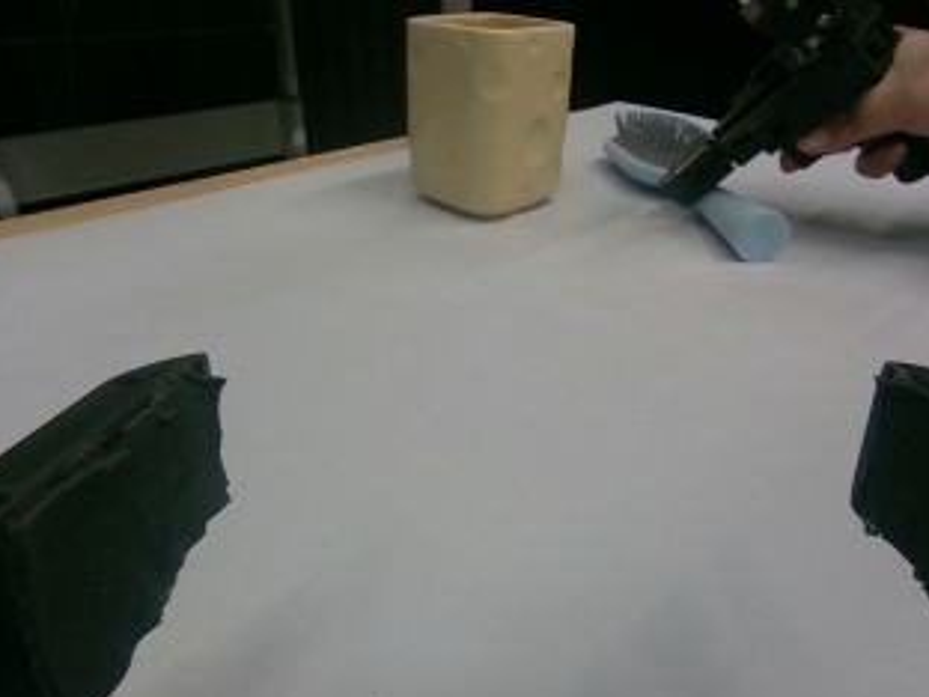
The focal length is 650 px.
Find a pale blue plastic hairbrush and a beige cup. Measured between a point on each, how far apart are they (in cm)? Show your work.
Pale blue plastic hairbrush: at (650, 144), depth ≈ 47.5 cm
Beige cup: at (486, 58), depth ≈ 36.2 cm
Gap in the image plane ≈ 12.3 cm
Depth gap = 47.5 − 36.2 = 11.3 cm
Straight-line distance = √(gap in the image plane² + depth gap²) = √(12.3² + 11.3²) = 16.7 cm
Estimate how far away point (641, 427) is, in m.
0.24
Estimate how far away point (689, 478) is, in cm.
21.7
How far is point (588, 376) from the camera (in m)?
0.27
